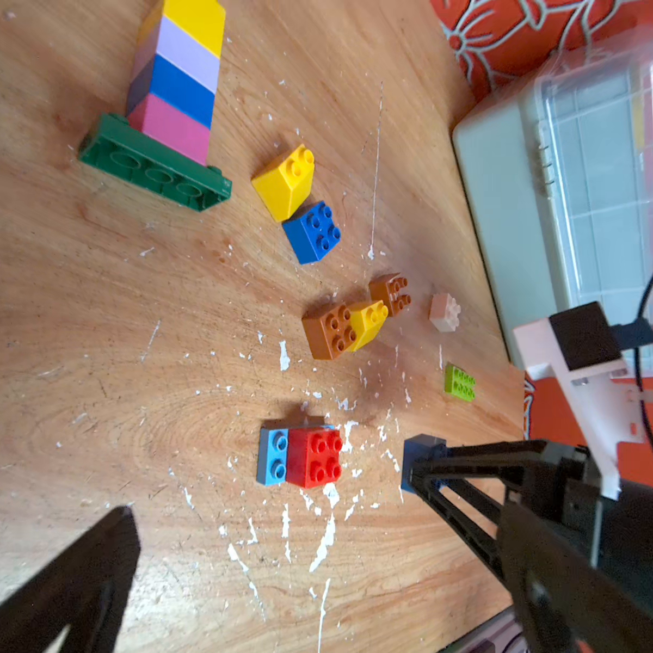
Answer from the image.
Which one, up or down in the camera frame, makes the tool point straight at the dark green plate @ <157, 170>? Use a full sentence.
For the fingers to point right at the dark green plate @ <157, 170>, the wrist-cam view says move up.
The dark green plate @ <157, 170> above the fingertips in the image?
Yes.
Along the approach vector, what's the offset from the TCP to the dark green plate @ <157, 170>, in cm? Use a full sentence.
Counting only the direction the gripper points, the dark green plate @ <157, 170> is ahead of the jaw tips by 12.5 cm.
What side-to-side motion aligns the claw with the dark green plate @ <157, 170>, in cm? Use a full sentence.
Centering the tool tip on the dark green plate @ <157, 170> calls for a sideways translation of 7.6 cm left.
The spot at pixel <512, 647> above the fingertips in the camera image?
No.
